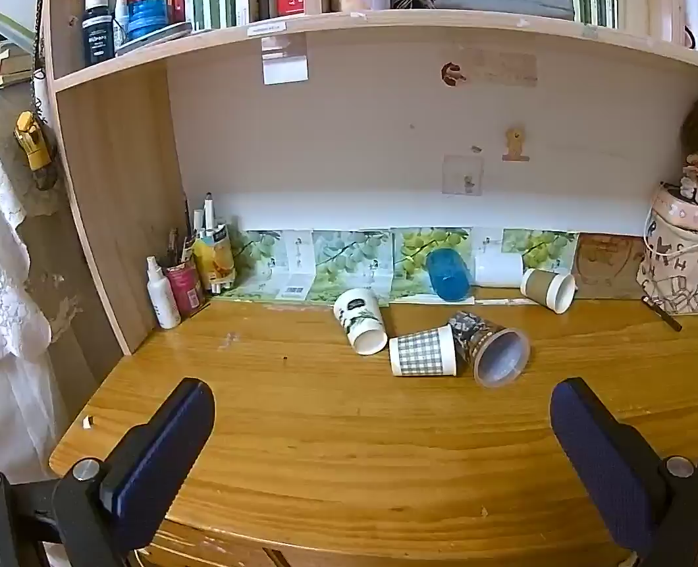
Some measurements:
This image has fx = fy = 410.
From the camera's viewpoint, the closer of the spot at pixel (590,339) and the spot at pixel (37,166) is the spot at pixel (37,166).
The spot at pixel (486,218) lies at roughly seven hundred twenty-seven millimetres from the camera.
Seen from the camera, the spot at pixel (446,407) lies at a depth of five hundred five millimetres.
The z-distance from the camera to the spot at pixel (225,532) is three hundred sixty-five millimetres.
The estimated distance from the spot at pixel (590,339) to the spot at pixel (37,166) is eight hundred eighty-nine millimetres.
